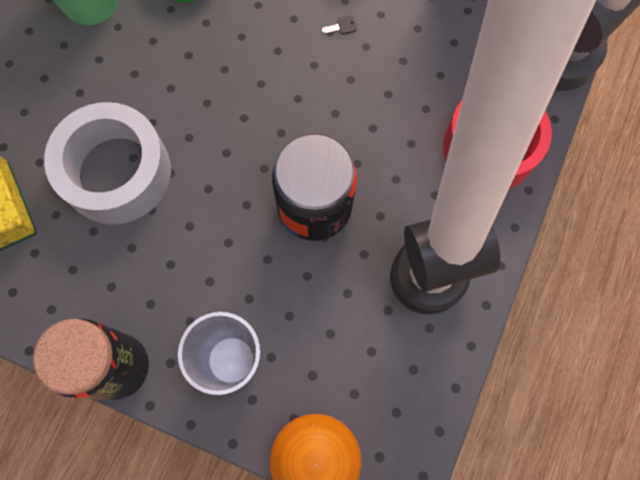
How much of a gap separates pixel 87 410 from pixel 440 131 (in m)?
1.04

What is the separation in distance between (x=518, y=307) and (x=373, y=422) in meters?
0.91

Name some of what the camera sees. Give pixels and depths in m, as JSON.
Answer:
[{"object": "key", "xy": [343, 26], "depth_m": 0.714}, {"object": "cup", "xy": [218, 353], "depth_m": 0.623}]

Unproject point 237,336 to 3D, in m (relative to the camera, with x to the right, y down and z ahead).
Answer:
(-0.078, 0.091, 0.616)

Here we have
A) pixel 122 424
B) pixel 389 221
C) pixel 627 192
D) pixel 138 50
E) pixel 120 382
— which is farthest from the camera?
pixel 627 192

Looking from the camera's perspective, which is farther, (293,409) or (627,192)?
(627,192)

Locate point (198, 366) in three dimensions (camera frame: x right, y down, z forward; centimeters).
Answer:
(-10.8, 11.2, 58.2)

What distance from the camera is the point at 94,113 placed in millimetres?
638

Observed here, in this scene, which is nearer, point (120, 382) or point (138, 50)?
point (120, 382)

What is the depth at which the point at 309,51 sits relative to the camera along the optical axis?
71.0 centimetres

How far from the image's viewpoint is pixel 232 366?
620mm

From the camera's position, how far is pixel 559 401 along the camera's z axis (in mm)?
1389

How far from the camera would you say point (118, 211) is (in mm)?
625

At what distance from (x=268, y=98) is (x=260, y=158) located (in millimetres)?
68

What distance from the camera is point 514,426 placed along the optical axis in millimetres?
1375

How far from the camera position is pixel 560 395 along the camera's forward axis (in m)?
1.39

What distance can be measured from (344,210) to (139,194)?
0.639 ft

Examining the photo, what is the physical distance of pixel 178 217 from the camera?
2.170 feet
